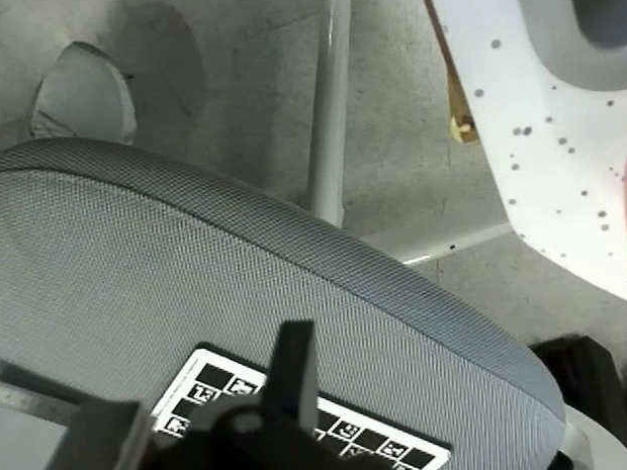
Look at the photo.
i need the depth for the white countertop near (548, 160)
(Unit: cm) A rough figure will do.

26

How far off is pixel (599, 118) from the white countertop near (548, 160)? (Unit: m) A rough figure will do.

0.02

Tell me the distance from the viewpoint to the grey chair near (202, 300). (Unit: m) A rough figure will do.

0.45

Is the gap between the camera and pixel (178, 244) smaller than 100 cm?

Yes

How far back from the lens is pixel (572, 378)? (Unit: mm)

1003

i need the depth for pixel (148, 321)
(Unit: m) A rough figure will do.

0.47

